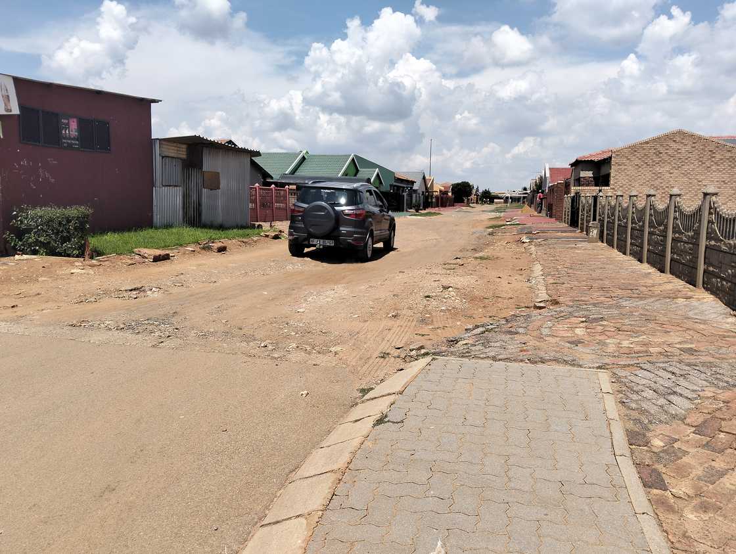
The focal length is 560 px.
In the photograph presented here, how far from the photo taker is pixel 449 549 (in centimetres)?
263

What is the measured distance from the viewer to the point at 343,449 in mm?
3824

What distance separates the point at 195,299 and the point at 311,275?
3327 mm

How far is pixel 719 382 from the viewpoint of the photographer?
4.91 meters

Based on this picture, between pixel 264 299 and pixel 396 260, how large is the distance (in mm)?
6255

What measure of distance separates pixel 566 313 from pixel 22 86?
45.7 feet

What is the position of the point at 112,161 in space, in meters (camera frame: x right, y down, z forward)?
(-7.60, -3.42, 16.80)

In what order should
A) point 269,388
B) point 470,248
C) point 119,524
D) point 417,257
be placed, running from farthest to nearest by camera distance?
point 470,248 > point 417,257 > point 269,388 > point 119,524

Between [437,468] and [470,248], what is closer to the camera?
[437,468]

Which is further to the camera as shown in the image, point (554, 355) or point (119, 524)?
point (554, 355)

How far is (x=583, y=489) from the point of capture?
3160 millimetres

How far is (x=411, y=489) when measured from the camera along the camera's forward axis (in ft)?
10.4

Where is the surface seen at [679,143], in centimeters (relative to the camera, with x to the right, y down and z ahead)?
(1984, -851, 3600)

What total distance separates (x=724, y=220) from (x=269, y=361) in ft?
24.8

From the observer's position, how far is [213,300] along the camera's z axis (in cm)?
912

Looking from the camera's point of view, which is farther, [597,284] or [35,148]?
[35,148]

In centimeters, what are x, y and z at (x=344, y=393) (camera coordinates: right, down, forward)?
(-22, 108, 523)

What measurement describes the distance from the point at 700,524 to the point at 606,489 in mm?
464

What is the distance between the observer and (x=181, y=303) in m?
8.80

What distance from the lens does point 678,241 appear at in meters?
11.3

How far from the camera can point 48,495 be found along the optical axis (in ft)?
11.0

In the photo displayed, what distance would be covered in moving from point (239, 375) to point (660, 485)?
3.72 m

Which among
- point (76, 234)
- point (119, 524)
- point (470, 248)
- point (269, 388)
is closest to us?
point (119, 524)
